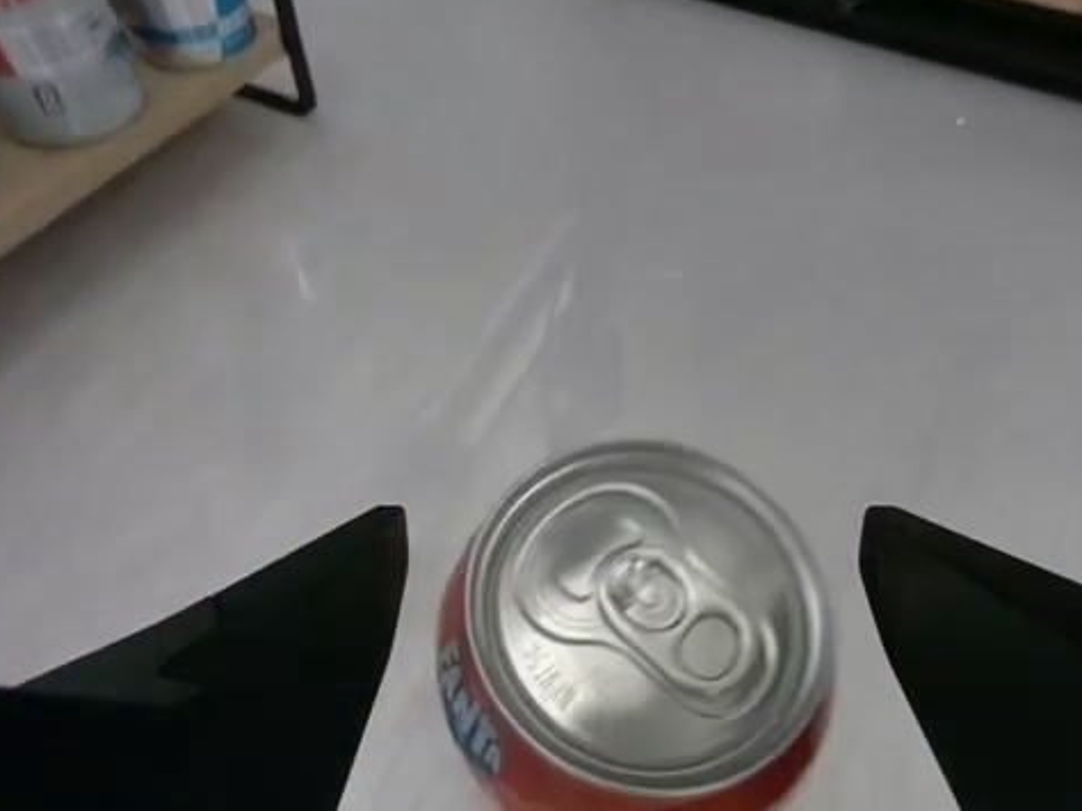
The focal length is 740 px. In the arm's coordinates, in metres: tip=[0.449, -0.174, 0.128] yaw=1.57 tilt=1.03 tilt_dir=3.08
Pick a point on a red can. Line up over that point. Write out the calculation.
Red can: at (640, 636)
Spot straight below the gripper: (624, 553)
Error right in the picture ≈ 0.001 m
Error up in the picture ≈ -0.013 m
Picture right, in the arm's axes = (cos(yaw), sin(yaw)) = (cos(1.57), sin(1.57)) = (0.001, 1.000)
Picture up, in the arm's axes = (-sin(yaw), cos(yaw)) = (-1.000, 0.001)
Move = error right × picture right + error up × picture up = 0.001 × (0.001, 1.000) + (-0.013) × (-1.000, 0.001) = (0.013, 0.001) m
New position = tip + move = (0.449, -0.174) + (0.013, 0.001) = (0.462, -0.173) m
Distance to move = √(0.013² + 0.001²) = 0.013 m
Lined up to begin with (within 0.02 m)? 0.013 < 0.02, so yes
